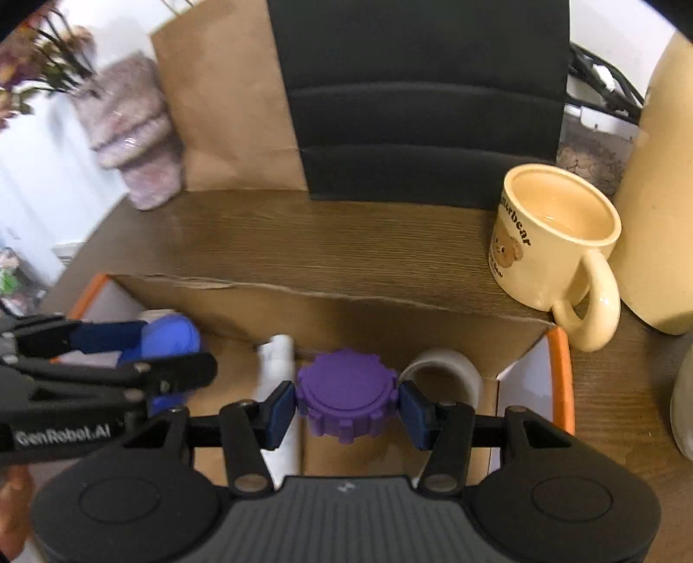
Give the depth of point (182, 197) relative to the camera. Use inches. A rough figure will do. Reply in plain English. From the lens, point (182, 197) is about 16 in away.
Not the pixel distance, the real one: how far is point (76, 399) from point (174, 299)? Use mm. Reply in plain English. The distance of point (76, 399) from point (174, 299) is about 158 mm.
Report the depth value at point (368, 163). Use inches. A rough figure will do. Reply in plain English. Point (368, 163) is at a depth of 12 in.
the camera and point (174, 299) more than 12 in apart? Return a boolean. False
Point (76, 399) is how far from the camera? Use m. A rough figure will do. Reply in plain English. Point (76, 399) has a depth from the camera of 0.07 m.
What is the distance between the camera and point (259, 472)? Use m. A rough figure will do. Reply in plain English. Point (259, 472) sits 0.06 m from the camera.
